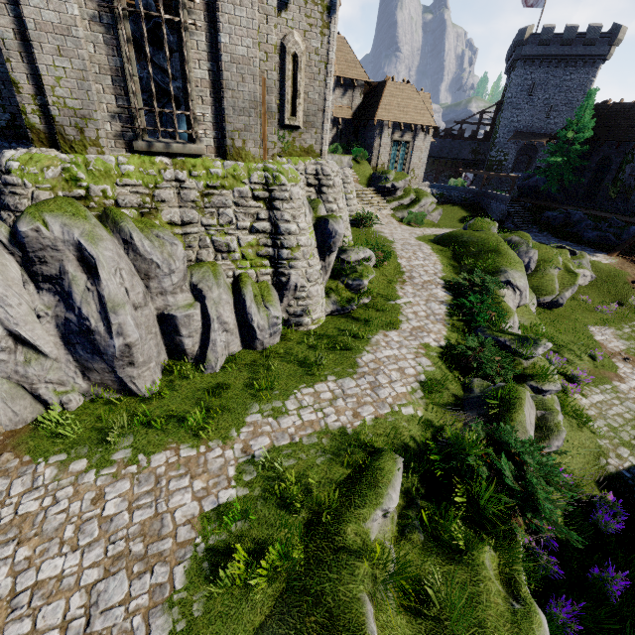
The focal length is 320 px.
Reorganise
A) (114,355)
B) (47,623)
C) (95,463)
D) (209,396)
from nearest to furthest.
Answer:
(47,623) < (95,463) < (114,355) < (209,396)

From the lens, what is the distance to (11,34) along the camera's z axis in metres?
6.54

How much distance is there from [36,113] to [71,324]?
4.89 meters

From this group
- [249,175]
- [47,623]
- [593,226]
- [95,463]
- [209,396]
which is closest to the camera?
[47,623]

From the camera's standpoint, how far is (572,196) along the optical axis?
1319 inches

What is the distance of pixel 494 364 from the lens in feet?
32.6

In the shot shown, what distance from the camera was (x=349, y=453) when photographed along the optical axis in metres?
6.82

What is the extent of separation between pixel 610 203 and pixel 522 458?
3676 centimetres

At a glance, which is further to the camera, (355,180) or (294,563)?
(355,180)

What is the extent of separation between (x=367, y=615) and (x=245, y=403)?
488 centimetres

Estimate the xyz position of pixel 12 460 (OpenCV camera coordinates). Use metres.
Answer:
(-6.23, 2.93, 6.49)

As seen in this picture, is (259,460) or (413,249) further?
(413,249)

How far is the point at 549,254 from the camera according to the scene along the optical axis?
67.9 feet

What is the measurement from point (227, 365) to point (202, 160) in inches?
229

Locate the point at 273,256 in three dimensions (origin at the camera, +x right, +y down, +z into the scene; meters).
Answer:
(-1.41, -1.95, 10.15)

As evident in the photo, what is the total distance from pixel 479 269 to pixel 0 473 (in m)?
18.2

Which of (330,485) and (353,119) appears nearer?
(330,485)

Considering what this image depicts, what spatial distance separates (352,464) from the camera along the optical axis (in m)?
6.74

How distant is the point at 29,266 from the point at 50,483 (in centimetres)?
456

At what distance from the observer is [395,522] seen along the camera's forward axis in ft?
19.7

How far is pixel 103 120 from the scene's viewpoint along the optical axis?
25.4 feet

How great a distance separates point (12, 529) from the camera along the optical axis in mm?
5535

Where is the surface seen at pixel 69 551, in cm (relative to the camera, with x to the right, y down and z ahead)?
(-409, 386, 525)
